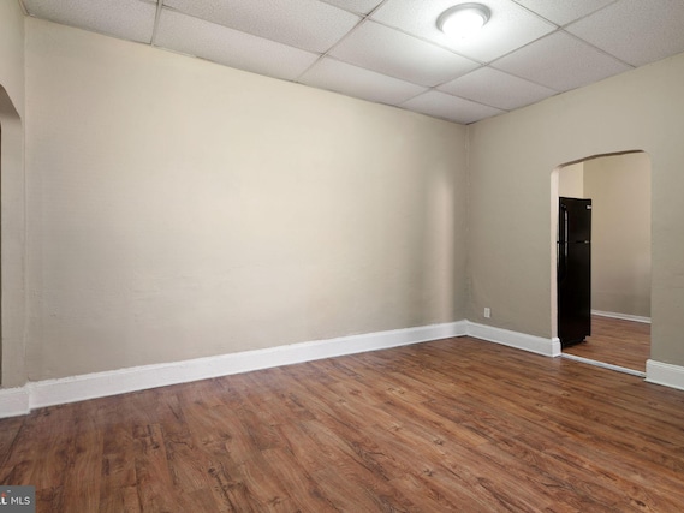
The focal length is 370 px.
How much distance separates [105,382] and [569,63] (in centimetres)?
475

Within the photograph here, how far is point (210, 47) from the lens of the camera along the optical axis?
10.1 ft

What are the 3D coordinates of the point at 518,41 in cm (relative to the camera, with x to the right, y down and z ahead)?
(140, -171, 298)

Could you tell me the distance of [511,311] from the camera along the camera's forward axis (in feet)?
14.9

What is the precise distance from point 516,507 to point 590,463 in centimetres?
69

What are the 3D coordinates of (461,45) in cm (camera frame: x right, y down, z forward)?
(97, -172, 304)

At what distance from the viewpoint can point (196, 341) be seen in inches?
130

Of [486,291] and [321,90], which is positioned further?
[486,291]

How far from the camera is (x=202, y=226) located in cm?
331

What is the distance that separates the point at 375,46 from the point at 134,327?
305 cm

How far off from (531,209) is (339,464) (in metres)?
3.59

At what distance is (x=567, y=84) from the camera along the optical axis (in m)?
3.77

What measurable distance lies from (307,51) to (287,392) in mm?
2863

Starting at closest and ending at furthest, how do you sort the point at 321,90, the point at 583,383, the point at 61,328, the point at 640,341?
the point at 61,328 → the point at 583,383 → the point at 321,90 → the point at 640,341

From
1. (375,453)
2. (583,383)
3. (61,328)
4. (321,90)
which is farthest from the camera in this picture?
(321,90)

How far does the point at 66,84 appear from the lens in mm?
2766

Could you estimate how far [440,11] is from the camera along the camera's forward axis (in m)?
2.60

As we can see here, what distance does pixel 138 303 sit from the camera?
3.05m

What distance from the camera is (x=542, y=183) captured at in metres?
4.20

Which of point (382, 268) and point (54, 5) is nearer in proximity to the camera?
point (54, 5)

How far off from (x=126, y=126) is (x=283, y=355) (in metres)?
2.45

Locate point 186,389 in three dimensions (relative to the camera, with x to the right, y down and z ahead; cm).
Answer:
(-129, 111, 306)

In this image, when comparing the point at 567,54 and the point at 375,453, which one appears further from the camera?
the point at 567,54
